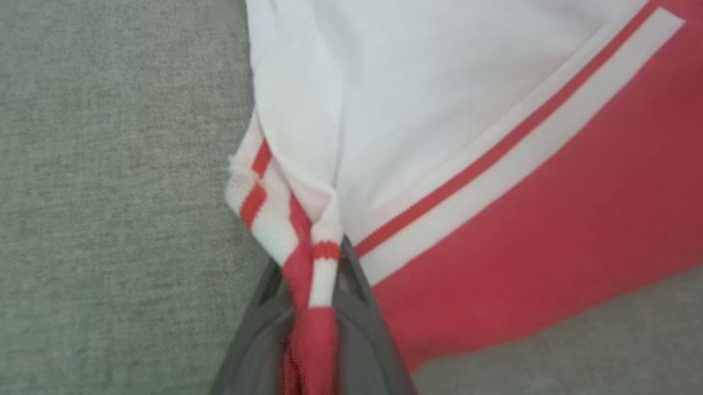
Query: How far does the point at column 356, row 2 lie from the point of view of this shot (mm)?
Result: Estimated at 135 millimeters.
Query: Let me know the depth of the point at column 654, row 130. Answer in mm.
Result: The camera is 127 millimeters from the point at column 654, row 130.
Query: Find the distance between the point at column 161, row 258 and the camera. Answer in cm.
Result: Approximately 9.5 centimeters.
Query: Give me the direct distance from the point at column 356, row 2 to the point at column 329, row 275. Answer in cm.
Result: Estimated: 9.4 centimeters.
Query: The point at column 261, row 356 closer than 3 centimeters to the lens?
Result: no
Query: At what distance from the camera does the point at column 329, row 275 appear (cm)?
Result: The camera is 8.2 centimeters from the point at column 329, row 275.
